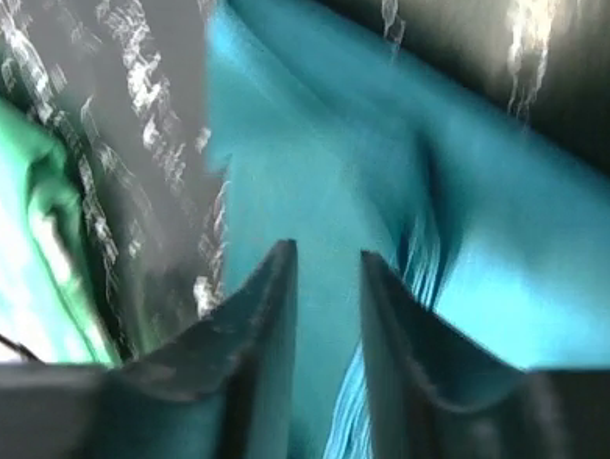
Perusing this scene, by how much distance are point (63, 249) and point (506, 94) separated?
0.286 metres

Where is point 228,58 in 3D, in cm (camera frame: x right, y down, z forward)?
(-1.9, -4.3, 15.4)

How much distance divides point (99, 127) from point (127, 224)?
58mm

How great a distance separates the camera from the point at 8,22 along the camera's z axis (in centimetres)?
28.4

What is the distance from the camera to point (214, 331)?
0.316ft

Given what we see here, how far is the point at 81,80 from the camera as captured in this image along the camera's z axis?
0.263m

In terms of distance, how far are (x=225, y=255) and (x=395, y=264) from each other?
0.101m

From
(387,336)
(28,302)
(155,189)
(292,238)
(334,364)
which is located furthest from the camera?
(28,302)

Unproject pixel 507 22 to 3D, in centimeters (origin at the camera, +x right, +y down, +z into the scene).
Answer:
(4.1, -4.1, 11.8)

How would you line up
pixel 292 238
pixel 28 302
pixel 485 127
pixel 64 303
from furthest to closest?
pixel 28 302 → pixel 64 303 → pixel 292 238 → pixel 485 127

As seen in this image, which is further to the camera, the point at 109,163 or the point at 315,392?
the point at 109,163

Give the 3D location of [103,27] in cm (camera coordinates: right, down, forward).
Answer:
(-7.6, -7.6, 22.7)

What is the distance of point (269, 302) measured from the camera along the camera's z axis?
11.7cm

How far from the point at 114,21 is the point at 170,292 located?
15.2cm

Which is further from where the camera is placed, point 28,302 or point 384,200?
point 28,302

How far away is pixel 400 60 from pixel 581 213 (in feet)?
0.173

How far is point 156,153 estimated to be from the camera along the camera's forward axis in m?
0.253

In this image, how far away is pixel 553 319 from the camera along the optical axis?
13.4 cm

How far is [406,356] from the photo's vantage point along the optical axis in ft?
0.308

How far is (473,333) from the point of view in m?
0.092

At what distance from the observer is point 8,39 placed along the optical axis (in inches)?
11.59

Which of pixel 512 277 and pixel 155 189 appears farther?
pixel 155 189
